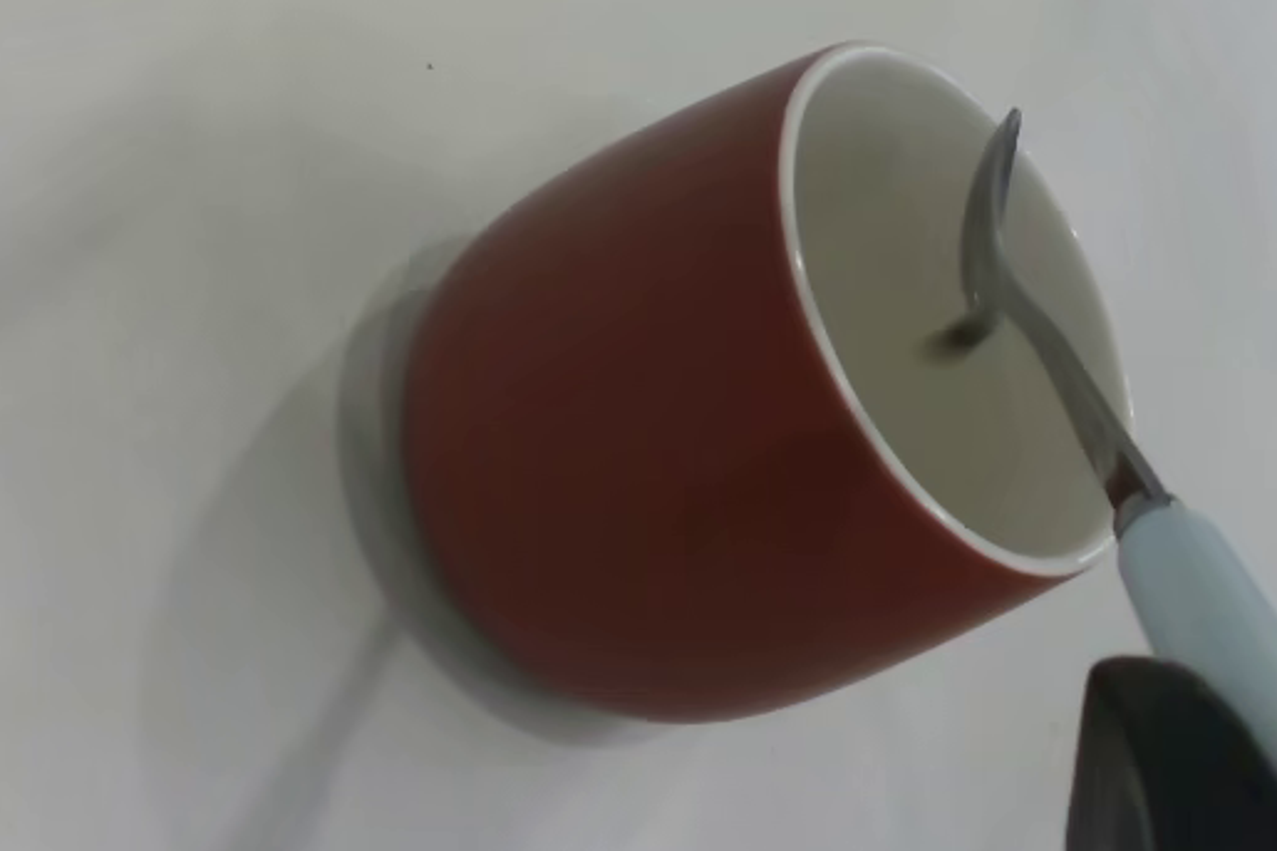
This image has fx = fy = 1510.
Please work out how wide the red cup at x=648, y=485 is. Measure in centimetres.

roughly 9.1 centimetres

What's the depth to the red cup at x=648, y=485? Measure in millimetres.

I'd say 200 millimetres.

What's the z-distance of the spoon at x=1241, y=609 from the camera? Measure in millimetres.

Close to 127 millimetres.

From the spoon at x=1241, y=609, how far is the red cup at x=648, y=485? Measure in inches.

3.5 inches or so.

